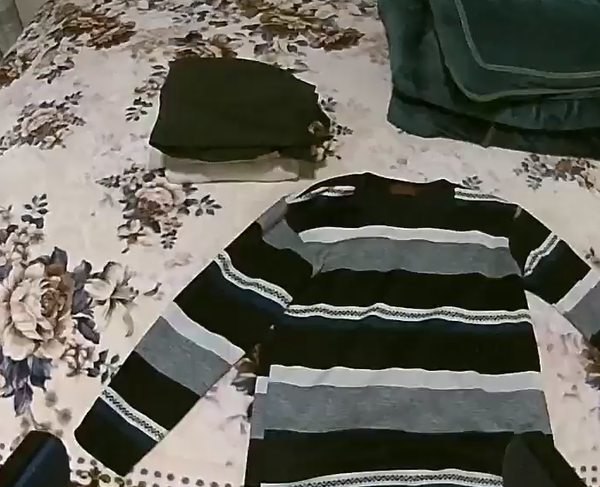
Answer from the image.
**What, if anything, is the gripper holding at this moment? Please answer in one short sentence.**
The gripper does not appear to be holding anything.

**the depth at pixel column 409, row 135, in cm? A rough figure will do.**
106 cm

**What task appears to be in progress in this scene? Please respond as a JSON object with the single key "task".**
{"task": "folding clothes"}

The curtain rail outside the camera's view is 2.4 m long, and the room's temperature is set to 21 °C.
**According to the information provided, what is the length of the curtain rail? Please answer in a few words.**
It is 2.4 m long.

**Which is closest to the camera between the striped sweater at column 397, row 351 and the folded teal blanket at column 547, row 41?**
the striped sweater

**At what distance from the camera does pixel column 176, row 359 appear, in cm? A rough figure will do.**
74 cm

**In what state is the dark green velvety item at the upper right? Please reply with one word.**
Folded

